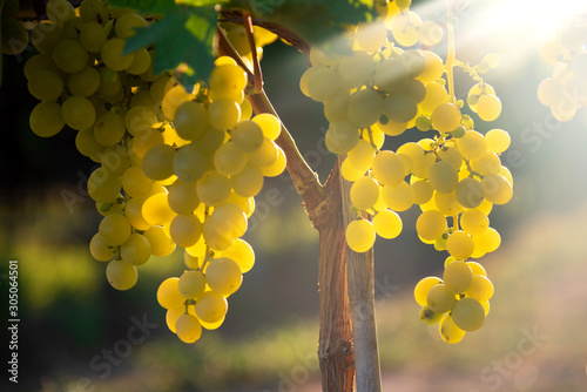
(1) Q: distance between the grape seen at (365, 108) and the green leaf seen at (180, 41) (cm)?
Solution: My estimate is 9.8 cm.
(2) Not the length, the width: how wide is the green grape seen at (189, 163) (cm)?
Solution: 1.6 cm
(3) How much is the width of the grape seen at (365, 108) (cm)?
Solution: Somewhere near 1.6 cm.
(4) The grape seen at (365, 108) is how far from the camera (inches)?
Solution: The depth is 15.5 in.
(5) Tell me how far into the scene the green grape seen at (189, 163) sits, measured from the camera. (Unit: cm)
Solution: The green grape seen at (189, 163) sits about 38.9 cm away.
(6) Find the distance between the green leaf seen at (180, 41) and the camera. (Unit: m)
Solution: I'd estimate 0.345 m.
